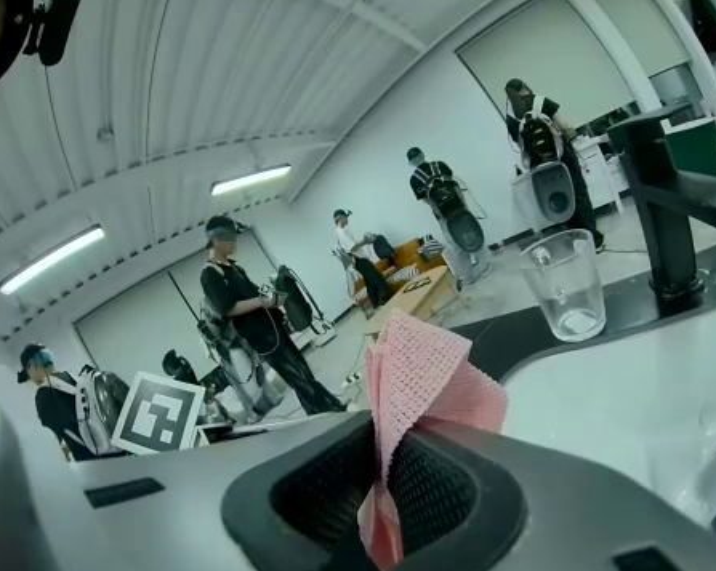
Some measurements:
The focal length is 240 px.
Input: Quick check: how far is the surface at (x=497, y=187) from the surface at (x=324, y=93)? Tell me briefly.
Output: Around 8.1 feet.
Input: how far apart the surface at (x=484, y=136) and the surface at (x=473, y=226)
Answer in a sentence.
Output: They're about 4.6 feet apart.
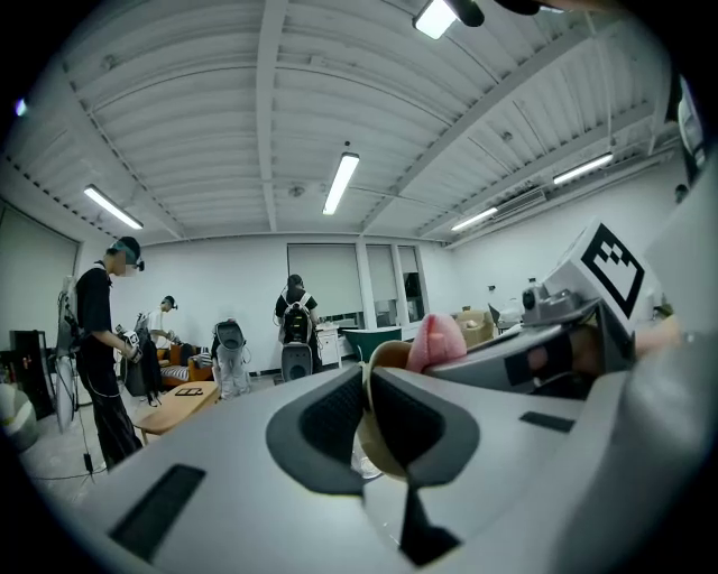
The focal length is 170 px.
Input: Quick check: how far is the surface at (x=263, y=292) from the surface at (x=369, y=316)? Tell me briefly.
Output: Around 7.5 feet.
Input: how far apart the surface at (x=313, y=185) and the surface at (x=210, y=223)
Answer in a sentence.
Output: They're about 7.4 feet apart.
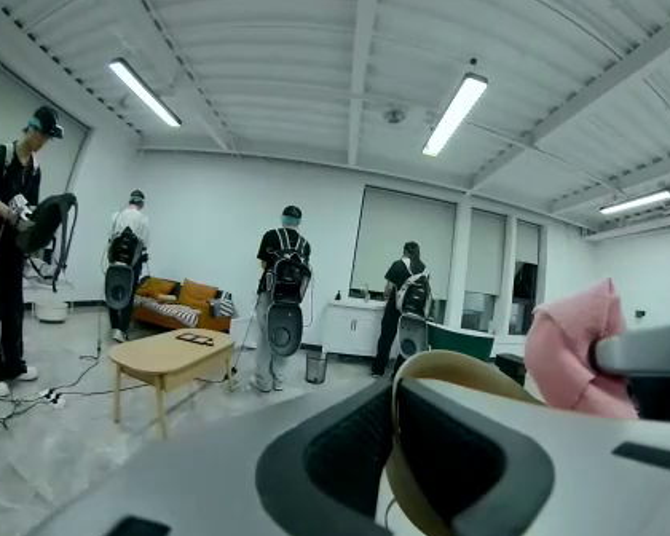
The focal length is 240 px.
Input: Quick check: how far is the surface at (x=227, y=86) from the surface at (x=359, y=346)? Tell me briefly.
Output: Around 11.0 feet.
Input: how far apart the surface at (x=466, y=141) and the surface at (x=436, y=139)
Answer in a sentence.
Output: They're about 2.3 feet apart.
